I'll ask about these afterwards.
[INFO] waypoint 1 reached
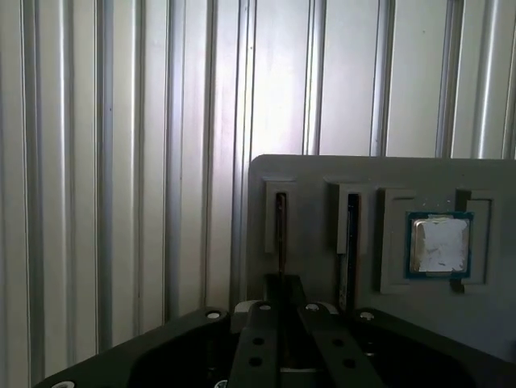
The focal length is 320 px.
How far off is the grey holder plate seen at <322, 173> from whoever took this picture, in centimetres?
Around 17.5cm.
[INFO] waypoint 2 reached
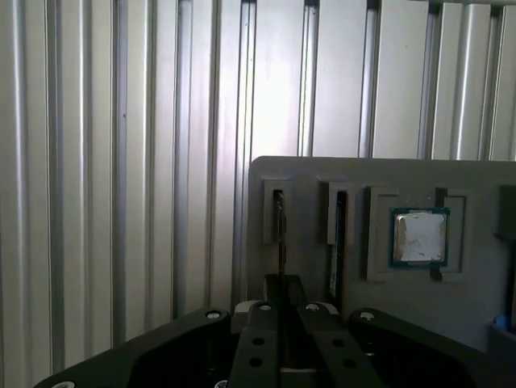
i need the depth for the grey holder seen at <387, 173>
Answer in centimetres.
Around 19.6cm.
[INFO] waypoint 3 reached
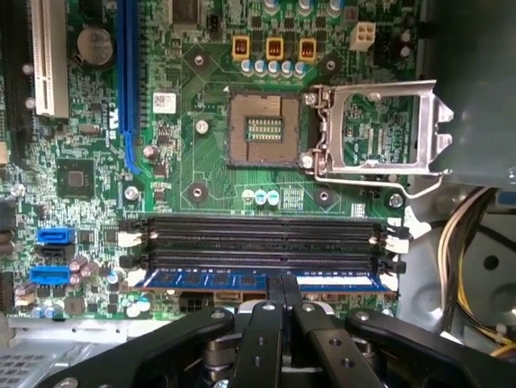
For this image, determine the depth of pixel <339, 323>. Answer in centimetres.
Around 11.2cm.
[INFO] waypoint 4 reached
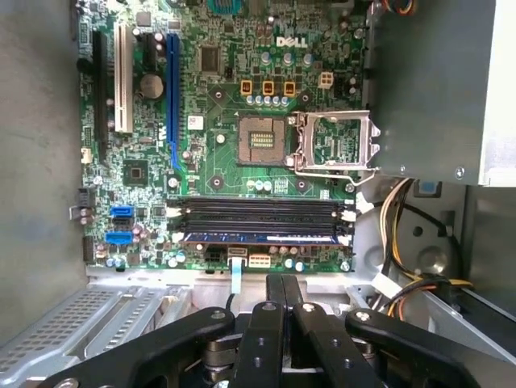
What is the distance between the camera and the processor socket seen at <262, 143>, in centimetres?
Around 27.9cm.
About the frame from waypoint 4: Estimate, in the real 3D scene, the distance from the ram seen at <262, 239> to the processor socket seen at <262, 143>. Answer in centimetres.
Around 8.3cm.
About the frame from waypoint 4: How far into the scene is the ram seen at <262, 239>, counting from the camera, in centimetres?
Around 27.2cm.
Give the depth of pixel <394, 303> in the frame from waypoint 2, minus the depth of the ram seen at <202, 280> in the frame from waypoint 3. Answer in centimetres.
2.8cm.
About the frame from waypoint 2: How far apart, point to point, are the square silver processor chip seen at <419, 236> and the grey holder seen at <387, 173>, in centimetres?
Around 4.2cm.
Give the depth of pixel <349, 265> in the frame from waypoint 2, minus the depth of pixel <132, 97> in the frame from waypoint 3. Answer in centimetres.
2.7cm.
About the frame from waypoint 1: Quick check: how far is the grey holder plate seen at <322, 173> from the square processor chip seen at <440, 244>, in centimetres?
Around 7.3cm.
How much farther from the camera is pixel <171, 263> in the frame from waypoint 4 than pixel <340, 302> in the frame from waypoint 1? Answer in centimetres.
11.0cm.
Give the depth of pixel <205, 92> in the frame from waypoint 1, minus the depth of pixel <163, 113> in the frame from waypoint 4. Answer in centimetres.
-9.7cm.
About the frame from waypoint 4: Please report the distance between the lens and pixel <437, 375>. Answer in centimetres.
Around 8.6cm.
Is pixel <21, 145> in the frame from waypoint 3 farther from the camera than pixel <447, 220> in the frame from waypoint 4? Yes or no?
No.
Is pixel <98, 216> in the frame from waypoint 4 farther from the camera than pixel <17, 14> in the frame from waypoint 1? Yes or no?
Yes.
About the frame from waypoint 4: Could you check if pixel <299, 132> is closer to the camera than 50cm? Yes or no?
Yes.
